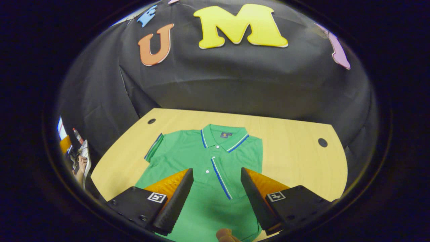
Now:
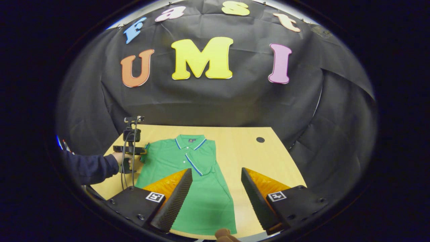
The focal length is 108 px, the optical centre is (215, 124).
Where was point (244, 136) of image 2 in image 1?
[302, 135]
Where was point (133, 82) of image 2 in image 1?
[152, 59]
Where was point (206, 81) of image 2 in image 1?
[249, 49]
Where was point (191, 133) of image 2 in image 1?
[226, 124]
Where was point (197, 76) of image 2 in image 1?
[236, 41]
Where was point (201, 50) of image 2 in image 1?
[234, 14]
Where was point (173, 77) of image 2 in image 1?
[200, 45]
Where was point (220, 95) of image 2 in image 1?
[273, 69]
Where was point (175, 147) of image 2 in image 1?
[199, 143]
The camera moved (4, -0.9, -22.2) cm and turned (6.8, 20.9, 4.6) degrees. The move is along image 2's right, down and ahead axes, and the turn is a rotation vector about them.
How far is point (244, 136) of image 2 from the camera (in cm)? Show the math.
In image 1: (302, 135)
Lens distortion: too large to triangulate
Estimated depth ≈ 64.9 cm
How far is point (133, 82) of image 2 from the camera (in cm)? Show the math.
In image 1: (152, 59)
Lens distortion: too large to triangulate
Estimated depth ≈ 53.0 cm
